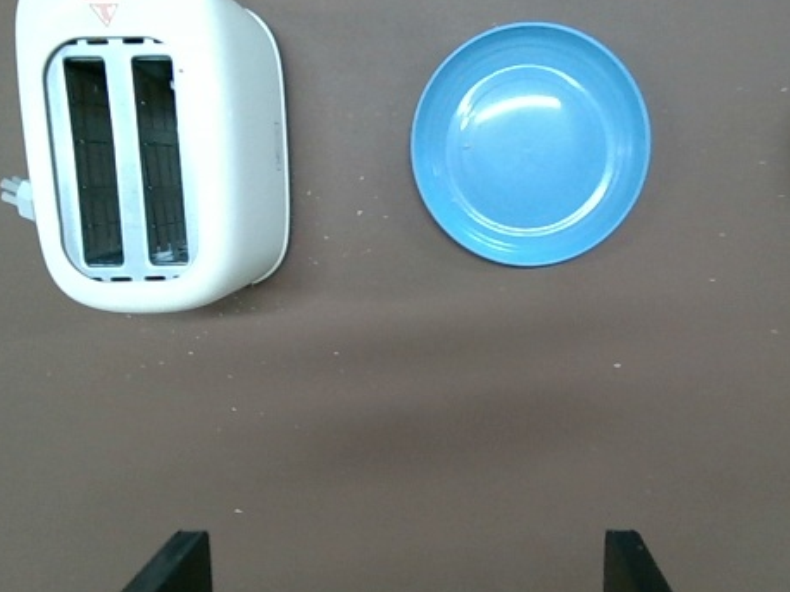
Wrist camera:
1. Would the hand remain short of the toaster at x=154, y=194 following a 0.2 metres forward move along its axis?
yes
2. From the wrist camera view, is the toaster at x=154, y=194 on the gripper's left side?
yes
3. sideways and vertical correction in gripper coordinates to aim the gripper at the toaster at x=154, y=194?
0.187 metres to the left / 0.103 metres up
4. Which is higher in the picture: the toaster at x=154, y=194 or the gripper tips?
the toaster at x=154, y=194
